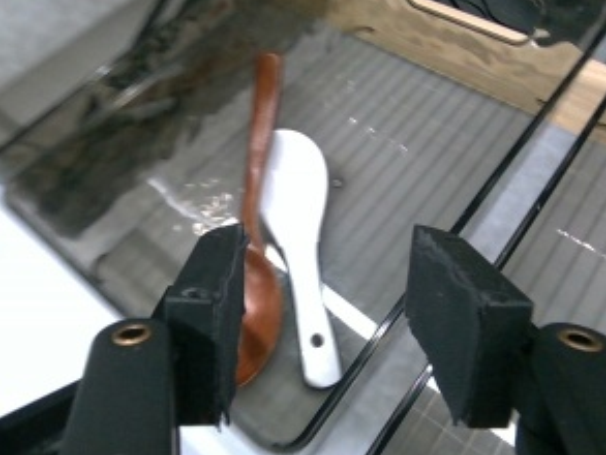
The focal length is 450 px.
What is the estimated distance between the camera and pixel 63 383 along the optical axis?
208 mm

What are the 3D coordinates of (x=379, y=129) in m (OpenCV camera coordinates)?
(0.047, -0.061, 0.280)

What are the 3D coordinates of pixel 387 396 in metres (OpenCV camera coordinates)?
(0.037, 0.074, 0.200)

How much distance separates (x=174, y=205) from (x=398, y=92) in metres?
0.161

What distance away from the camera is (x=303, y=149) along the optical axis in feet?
0.804

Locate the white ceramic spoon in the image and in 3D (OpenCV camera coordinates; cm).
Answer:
(303,249), at (0.0, 1.1, 22.6)

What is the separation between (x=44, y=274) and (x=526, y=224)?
259 mm

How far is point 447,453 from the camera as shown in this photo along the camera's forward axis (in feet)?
0.617

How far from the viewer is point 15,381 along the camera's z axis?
0.209 metres

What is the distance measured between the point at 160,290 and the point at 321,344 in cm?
8.8

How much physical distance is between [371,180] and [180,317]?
0.664 feet

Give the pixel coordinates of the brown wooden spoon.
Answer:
(251, 226)

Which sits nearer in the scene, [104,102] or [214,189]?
[104,102]

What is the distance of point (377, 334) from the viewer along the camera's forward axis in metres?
0.214

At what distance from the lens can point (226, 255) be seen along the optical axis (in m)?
0.085

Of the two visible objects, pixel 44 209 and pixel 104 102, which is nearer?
pixel 104 102

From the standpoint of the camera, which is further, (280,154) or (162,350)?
(280,154)

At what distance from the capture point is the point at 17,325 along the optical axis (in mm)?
224

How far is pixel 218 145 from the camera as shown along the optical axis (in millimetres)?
275
